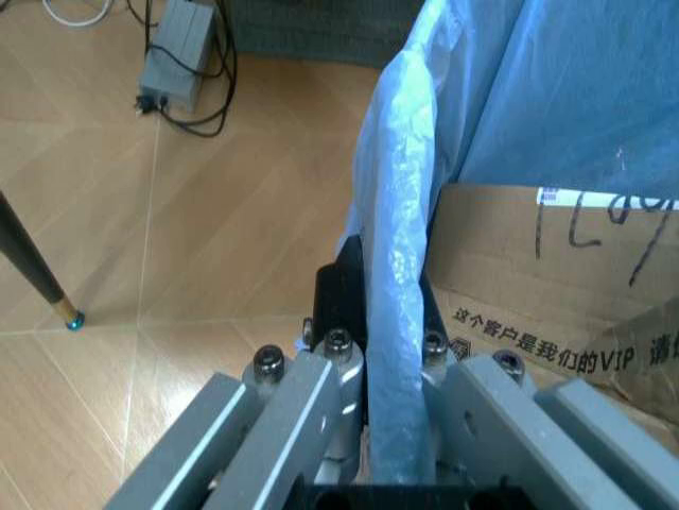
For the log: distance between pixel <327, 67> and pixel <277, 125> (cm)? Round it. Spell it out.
Twenty-three centimetres.
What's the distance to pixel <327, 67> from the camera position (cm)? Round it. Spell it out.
One hundred six centimetres.
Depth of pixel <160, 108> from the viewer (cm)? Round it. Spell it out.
Ninety-one centimetres.
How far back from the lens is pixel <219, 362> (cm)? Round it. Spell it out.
Seventy-five centimetres.
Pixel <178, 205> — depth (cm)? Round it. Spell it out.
Eighty-four centimetres.
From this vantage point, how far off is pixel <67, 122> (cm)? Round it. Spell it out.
Eighty-six centimetres.
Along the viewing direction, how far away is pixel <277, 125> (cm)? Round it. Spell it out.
Ninety-six centimetres.
